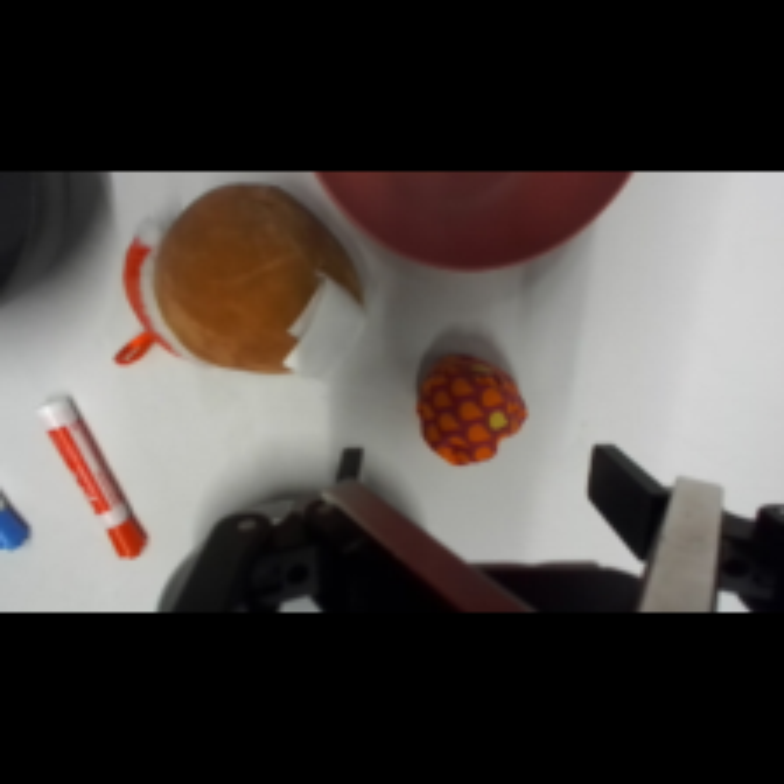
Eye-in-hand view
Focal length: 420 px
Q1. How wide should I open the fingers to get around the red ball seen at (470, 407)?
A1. around 57 mm

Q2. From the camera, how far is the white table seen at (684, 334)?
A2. around 278 mm

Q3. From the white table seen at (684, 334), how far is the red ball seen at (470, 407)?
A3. around 164 mm

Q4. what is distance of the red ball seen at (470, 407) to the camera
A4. around 230 mm

